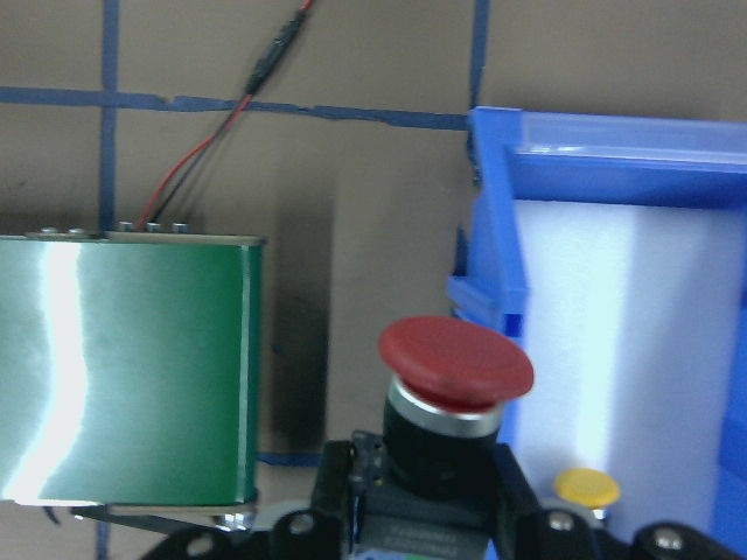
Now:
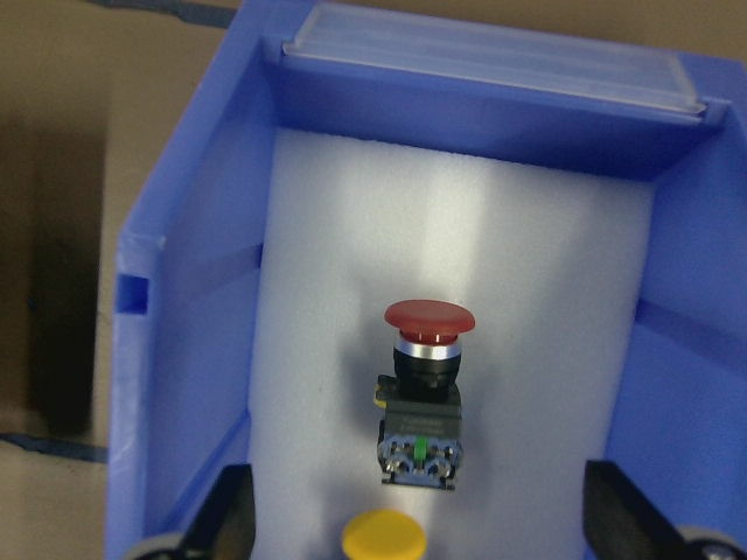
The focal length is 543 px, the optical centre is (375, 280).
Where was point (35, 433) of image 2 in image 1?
[279, 450]
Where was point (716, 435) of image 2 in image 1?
out of view
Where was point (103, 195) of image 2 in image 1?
[331, 258]
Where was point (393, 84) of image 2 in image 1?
[587, 166]
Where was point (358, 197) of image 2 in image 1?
[543, 242]
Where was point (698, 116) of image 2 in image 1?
out of view
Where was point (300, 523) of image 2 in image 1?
hidden
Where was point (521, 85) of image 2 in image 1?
[672, 160]
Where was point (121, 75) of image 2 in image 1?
[342, 166]
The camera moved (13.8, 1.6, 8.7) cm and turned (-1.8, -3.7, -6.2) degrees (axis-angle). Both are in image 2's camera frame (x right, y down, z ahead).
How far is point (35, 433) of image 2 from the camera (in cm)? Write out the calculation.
Match in image 1: (279, 450)
Lens distortion: small
Without the rotation = (279, 450) rotated by (1.8, 3.7, 6.2) degrees = (299, 421)
Parallax in x = 299 - 35 = 264 px
Pixels from centre = 299 - 375 = -76 px
Depth = (focal length · move right - pixels from centre · move ahead) / parallax = (543 · 13.8 - (-76) · 8.7) / 264 = (7493.4 - (-661.2)) / 264 = 8154.6 / 264 = 30.9 cm
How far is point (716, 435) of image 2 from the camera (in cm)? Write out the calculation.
Match in image 1: out of view, so can't triangulate
Depth ≈ 18.5 cm
